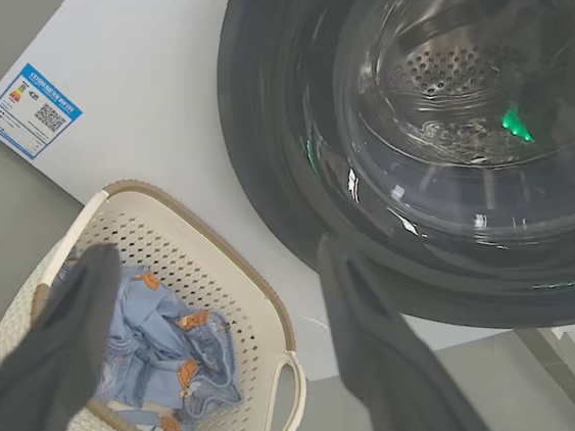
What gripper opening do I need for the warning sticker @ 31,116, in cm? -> About 6.3 centimeters, judging by the image.
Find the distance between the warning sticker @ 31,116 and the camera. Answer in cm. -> The warning sticker @ 31,116 sits about 49.2 centimeters away.
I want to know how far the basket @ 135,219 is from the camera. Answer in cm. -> 52.3 centimeters or so.
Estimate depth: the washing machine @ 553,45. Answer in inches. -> Maybe 15.9 inches.
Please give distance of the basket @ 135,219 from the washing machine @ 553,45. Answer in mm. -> It's about 409 millimeters.
